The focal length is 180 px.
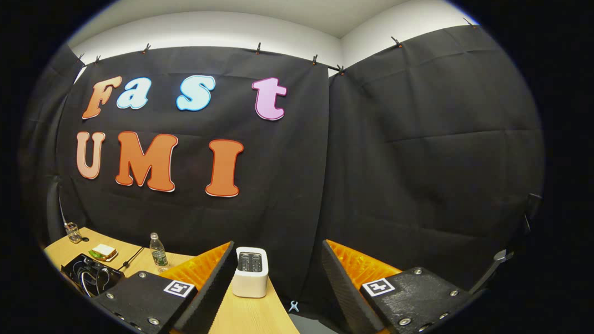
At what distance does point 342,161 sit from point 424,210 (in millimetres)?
500

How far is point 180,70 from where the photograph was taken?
641mm

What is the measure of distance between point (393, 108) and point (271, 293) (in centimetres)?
96.4

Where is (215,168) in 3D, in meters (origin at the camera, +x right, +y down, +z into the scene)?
(-0.355, 0.008, 0.720)

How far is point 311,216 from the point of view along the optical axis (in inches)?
33.99

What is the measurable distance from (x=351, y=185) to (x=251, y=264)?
0.576 m

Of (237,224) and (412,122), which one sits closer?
(412,122)

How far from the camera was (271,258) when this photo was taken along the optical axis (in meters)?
0.805

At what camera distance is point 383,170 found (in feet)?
2.207

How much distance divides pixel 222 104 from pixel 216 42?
4.073 ft

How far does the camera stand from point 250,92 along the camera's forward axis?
77.0cm

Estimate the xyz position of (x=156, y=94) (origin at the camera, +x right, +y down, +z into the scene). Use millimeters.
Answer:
(-683, -418, 599)

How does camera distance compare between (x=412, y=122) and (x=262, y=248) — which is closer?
(x=412, y=122)

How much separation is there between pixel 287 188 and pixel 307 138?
29.4 cm

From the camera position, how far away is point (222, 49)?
721 millimetres

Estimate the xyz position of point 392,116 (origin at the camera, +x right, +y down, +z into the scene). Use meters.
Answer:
(0.413, -0.240, 0.647)

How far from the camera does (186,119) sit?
66.2 cm

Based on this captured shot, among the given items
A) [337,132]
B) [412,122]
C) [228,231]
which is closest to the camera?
[412,122]

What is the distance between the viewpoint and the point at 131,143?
552mm

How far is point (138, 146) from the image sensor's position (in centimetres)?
57.0

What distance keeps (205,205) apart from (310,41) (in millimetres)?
2153

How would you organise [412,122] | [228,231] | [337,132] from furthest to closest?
[337,132] > [228,231] > [412,122]
